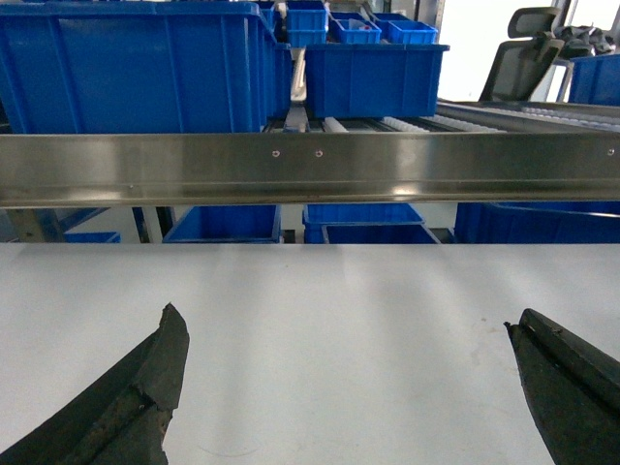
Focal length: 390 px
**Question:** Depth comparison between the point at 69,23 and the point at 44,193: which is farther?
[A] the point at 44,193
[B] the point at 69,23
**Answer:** A

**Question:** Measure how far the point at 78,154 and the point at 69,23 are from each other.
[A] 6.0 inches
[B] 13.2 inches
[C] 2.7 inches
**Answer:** A

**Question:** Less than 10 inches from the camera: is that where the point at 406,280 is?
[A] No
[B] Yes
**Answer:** A

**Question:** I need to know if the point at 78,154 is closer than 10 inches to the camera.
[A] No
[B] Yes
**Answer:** A

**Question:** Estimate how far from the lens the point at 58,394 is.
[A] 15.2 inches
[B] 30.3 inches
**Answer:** A

